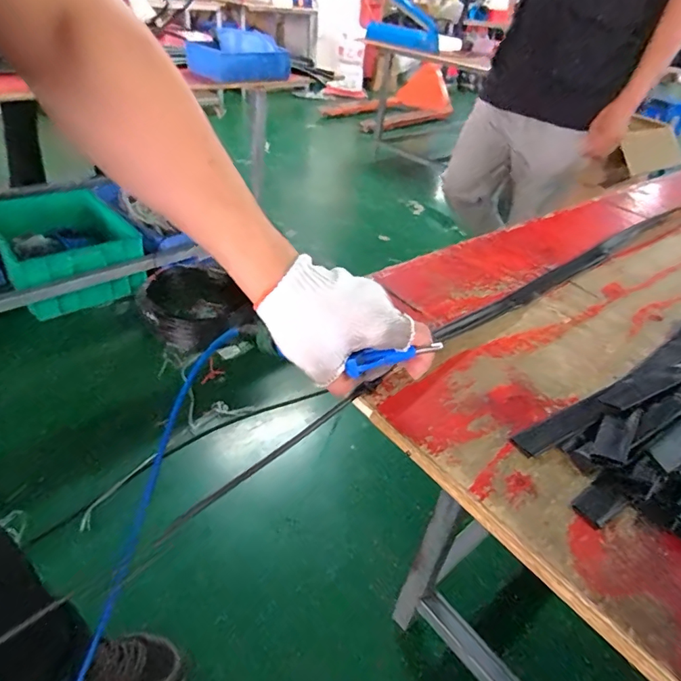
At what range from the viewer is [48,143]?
2324mm

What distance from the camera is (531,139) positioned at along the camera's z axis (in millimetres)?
1393

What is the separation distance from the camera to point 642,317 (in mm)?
582

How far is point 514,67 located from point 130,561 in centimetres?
166.3

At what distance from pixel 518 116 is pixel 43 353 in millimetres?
1635

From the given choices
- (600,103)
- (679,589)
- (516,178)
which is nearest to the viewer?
(679,589)

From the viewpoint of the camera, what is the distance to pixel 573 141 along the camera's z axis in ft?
4.307

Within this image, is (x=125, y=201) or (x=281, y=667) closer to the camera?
(x=281, y=667)

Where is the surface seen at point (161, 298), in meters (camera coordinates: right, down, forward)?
(-0.617, -0.146, 1.635)

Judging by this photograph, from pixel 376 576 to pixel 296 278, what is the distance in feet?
3.228

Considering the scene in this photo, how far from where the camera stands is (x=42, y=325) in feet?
5.190

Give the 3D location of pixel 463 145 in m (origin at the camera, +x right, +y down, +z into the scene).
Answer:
(0.409, -0.651, 1.580)

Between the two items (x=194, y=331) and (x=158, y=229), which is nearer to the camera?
(x=194, y=331)

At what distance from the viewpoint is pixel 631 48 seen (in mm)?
1176

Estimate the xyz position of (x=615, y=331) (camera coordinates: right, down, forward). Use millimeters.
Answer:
(317, -11, 547)

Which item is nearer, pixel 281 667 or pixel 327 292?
pixel 327 292

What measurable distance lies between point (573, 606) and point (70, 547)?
105.4 centimetres

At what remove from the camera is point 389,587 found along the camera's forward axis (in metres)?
1.108

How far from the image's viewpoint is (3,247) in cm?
166.0

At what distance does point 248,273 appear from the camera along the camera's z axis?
0.373 metres

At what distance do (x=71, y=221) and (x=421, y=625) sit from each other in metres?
1.911

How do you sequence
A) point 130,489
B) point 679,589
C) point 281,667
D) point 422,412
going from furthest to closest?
1. point 130,489
2. point 281,667
3. point 422,412
4. point 679,589

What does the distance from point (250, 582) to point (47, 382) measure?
34.87 inches
